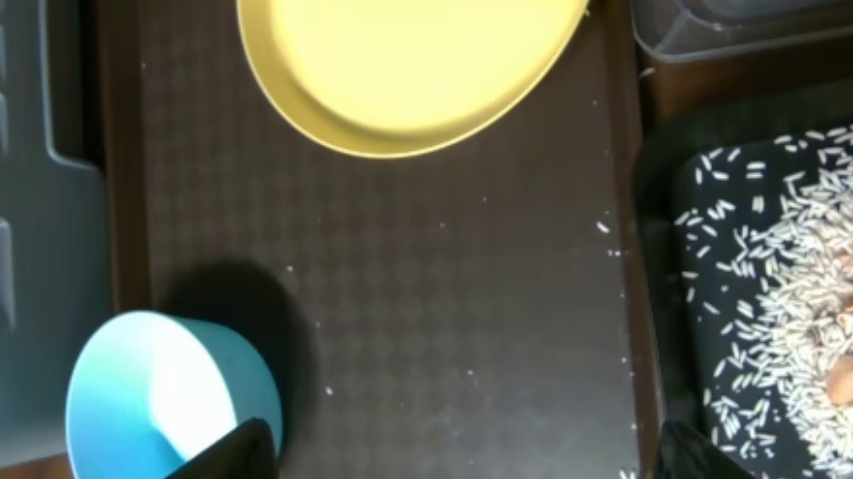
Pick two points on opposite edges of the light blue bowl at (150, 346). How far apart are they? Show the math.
Actual span ≈ 11.2 cm
Edges: (66, 436), (260, 358)
Span in the image = √((260 - 66)² + (436 - 358)²) = 209 px
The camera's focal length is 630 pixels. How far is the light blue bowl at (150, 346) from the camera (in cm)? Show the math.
Distance = focal length · actual span / span in the image = 630 · 11.2 / 209 = 33.8 cm
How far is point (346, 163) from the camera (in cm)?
31.4
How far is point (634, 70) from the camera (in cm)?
25.5
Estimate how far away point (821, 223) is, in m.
0.228
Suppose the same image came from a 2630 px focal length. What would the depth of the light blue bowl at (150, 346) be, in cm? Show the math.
Distance = focal length · actual span / span in the image = 2630 · 11.2 / 209 = 140.9 cm
